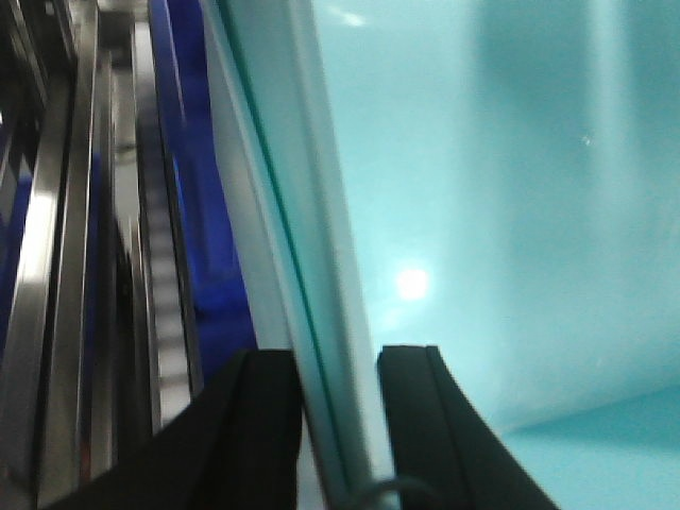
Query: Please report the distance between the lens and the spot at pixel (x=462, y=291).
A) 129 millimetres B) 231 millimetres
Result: B
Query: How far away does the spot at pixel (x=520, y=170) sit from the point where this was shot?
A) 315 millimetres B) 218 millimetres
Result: B
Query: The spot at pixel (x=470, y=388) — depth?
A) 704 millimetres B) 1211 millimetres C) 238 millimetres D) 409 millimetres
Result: C
